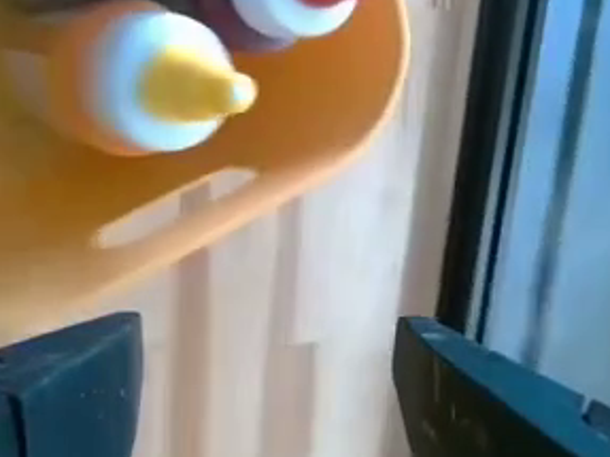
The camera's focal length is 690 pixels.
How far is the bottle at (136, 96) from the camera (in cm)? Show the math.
Real span ≈ 3.4 cm
Edges: (108, 0), (152, 151)
Apparent span = √((152 − 108)² + (151 − 0)²) = 157 px
Depth = focal length × real span / apparent span = 690 × 3.4 / 157 = 14.9 cm
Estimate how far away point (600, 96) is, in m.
1.74
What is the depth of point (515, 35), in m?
0.30
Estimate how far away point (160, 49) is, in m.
0.14
